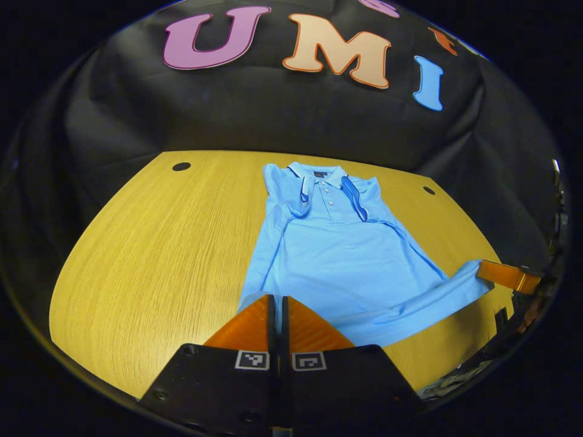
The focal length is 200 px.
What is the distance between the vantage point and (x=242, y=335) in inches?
3.30

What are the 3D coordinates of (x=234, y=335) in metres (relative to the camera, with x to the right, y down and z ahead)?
(-0.030, 0.071, 0.082)

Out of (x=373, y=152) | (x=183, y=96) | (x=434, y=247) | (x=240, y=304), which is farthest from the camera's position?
(x=373, y=152)

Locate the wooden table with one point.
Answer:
(159,255)

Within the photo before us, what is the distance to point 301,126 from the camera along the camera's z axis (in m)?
0.519

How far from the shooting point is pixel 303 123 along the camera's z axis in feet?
1.678

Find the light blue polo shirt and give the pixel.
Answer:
(341, 255)

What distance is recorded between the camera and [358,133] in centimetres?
54.0

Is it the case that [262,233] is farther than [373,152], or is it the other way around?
[373,152]

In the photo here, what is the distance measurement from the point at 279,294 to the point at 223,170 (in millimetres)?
373

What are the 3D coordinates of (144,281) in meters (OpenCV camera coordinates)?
(-0.204, 0.101, 0.200)

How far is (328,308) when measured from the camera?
0.219 metres

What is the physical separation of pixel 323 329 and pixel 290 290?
146mm

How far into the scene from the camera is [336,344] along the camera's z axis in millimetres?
78

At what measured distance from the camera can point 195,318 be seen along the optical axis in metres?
0.183

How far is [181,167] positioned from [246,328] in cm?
50.8

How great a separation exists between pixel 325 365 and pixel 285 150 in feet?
1.999

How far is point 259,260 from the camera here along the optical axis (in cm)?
25.9

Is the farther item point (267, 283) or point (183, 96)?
point (183, 96)
